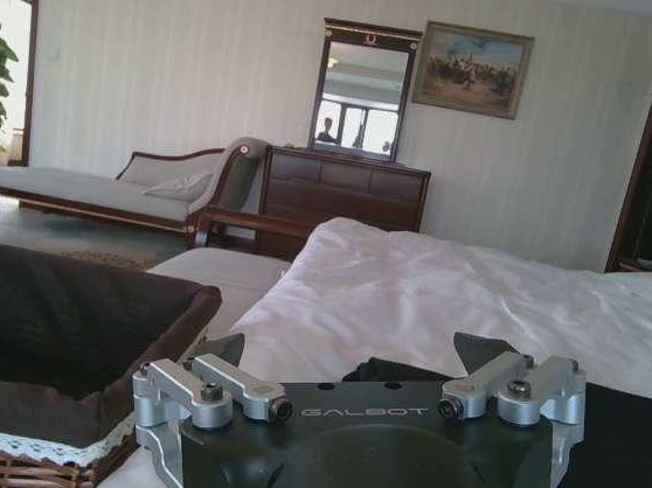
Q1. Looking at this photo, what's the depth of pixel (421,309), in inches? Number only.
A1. 31.9

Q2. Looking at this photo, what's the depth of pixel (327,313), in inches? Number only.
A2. 26.9

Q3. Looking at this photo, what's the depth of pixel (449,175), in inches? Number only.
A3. 141.6

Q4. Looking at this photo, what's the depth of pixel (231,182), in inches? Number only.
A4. 122.3

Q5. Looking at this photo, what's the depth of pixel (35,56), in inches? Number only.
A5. 140.5

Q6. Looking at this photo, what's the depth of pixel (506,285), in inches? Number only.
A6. 46.6

